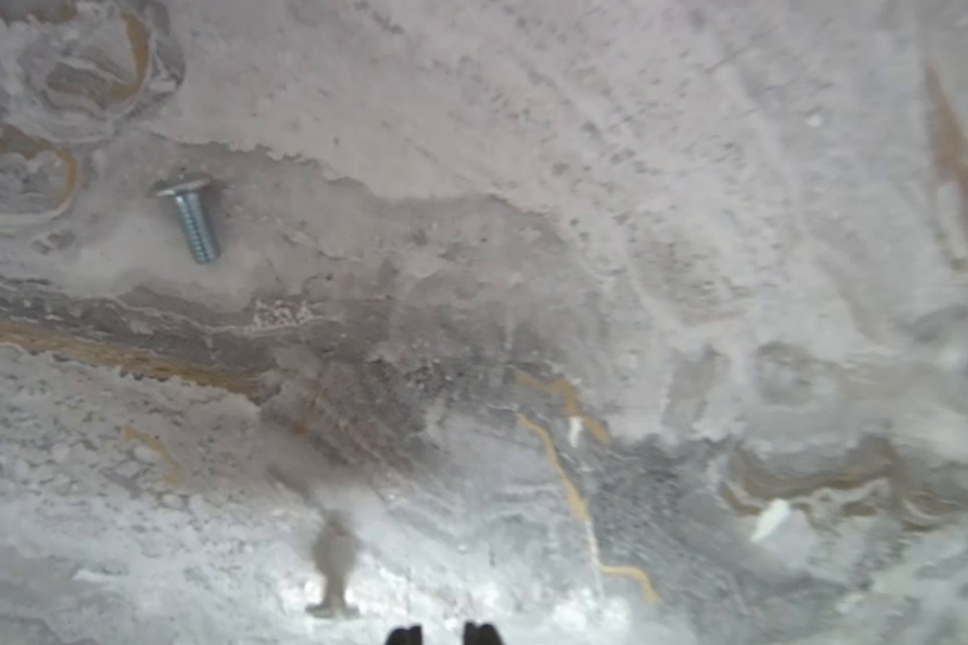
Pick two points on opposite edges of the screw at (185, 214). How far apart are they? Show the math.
True span ~ 1.4 cm
Opposite edges: (179, 183), (193, 257)
Span in the image = sqrt((193 - 179)**2 + (257 - 183)**2) = 75 px
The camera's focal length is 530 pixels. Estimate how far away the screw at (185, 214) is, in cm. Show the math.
Distance = focal length * true span / span in the image = 530 * 1.4 / 75 = 9.9 cm
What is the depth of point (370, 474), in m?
0.122
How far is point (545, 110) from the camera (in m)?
0.115
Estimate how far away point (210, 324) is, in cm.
11.2
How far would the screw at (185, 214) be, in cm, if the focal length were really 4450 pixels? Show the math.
Distance = focal length * true span / span in the image = 4450 * 1.4 / 75 = 83.1 cm
